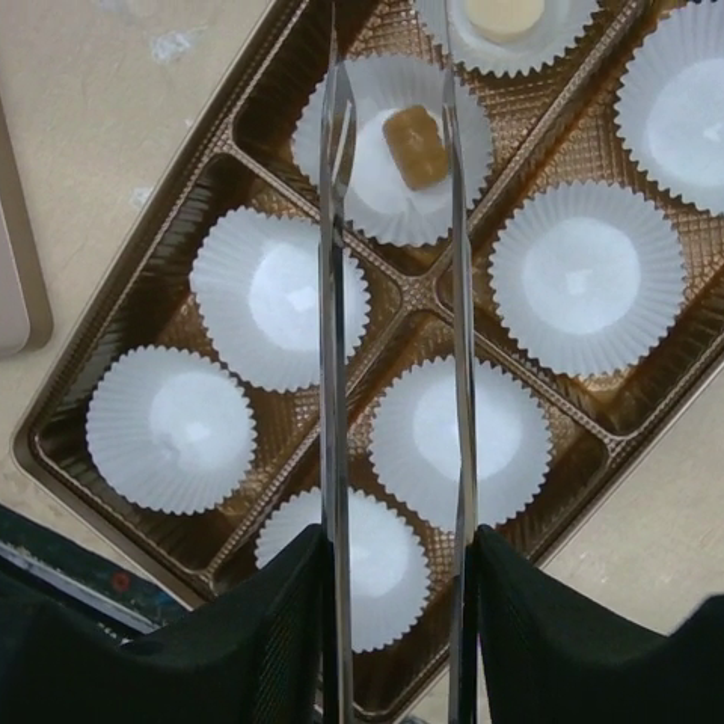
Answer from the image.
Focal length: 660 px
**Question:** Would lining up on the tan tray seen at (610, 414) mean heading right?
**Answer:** yes

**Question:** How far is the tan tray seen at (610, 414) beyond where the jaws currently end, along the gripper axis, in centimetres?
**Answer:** That'd be 8.9 centimetres.

